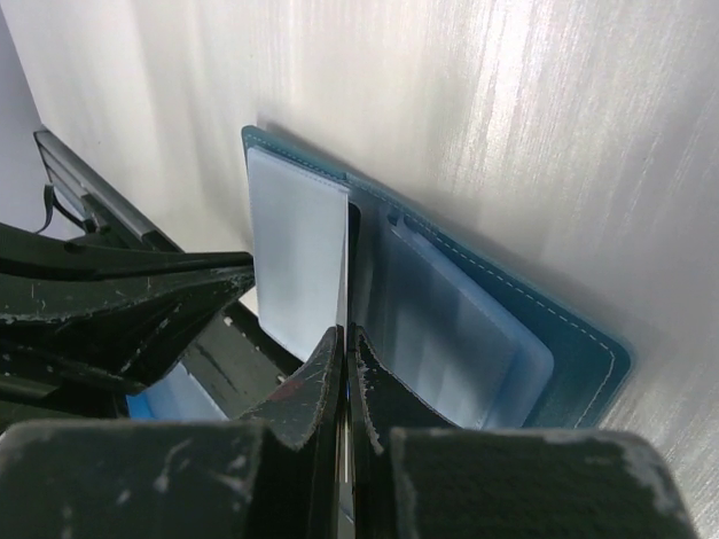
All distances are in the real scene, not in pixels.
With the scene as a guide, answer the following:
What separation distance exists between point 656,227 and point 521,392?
5.8 cm

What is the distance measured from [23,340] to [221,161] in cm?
11.6

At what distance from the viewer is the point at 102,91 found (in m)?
0.330

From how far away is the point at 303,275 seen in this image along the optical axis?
0.189 m

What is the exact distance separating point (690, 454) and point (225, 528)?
0.115m

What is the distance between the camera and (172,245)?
0.346 meters

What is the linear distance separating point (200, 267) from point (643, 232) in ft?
0.591

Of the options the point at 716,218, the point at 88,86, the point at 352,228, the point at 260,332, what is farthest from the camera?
the point at 88,86

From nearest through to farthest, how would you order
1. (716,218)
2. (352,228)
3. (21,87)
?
(716,218)
(352,228)
(21,87)

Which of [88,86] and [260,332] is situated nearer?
[260,332]

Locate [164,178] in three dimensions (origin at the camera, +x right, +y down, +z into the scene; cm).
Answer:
(-12.9, -6.0, 29.7)

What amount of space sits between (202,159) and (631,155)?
8.27 inches

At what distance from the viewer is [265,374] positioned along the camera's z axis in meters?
0.280

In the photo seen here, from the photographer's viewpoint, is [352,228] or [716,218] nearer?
[716,218]

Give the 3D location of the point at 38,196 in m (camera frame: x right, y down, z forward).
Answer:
(-0.458, -0.104, 0.633)

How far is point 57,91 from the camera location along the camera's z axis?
431 millimetres

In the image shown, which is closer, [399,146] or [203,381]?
[399,146]

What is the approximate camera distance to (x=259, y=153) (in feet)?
0.589

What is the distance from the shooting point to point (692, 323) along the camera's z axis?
0.303 feet

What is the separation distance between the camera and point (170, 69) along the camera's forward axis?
23.2 centimetres

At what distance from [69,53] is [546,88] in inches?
15.94

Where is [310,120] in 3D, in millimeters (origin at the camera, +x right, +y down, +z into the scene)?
(-18, -53, 162)

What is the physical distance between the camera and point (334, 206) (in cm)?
15.9
